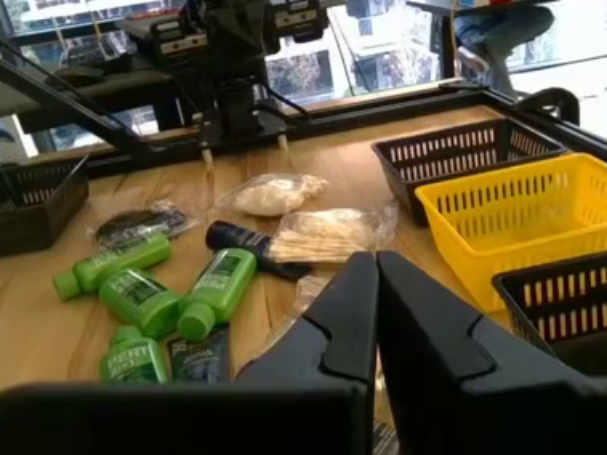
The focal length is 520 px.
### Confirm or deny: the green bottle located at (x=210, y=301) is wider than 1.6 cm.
Yes

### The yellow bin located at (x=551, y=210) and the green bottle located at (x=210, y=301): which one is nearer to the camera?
The green bottle

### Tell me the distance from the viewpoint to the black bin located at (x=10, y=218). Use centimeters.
Around 51 cm

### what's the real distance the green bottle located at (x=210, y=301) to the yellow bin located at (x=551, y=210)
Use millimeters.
Around 288 mm

